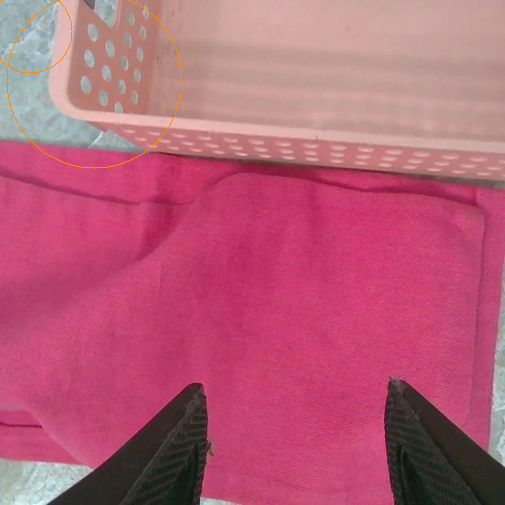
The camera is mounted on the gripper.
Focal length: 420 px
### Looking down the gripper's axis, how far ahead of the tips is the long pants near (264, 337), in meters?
0.150 m

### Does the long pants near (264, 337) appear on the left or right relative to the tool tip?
left

